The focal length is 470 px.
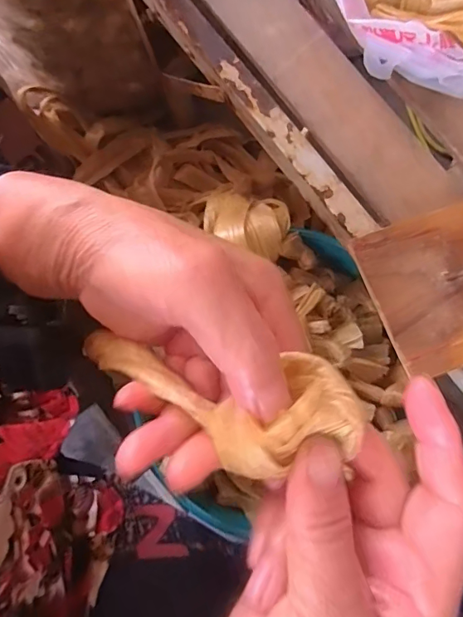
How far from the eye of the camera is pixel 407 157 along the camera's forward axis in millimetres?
315

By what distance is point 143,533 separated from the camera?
0.376 m

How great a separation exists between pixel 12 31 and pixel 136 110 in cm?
18.1

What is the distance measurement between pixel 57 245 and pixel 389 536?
0.536 ft

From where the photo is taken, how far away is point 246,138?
679mm

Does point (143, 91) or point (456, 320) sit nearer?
point (456, 320)

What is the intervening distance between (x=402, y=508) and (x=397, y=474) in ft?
0.039

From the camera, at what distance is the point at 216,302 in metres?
0.153

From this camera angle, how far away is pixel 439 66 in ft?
0.941

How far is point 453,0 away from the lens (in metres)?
0.269

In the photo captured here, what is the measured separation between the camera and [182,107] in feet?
2.137

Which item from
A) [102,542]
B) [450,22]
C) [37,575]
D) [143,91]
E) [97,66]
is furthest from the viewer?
[143,91]

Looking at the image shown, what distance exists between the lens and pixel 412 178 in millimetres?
310

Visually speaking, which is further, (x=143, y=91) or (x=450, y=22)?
(x=143, y=91)

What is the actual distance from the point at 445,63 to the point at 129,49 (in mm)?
397

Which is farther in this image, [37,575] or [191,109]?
[191,109]

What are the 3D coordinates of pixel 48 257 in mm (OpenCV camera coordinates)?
(-72, -24, 195)

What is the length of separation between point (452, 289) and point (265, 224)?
180 mm

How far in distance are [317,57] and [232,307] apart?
27.2 centimetres

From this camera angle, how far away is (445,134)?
12.47 inches

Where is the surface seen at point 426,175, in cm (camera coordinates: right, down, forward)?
(14.1, -9.8, 31.3)

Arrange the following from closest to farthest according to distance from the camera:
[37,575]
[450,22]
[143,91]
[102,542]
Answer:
1. [450,22]
2. [37,575]
3. [102,542]
4. [143,91]

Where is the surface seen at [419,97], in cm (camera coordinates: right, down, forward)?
(14.2, -16.0, 32.0)
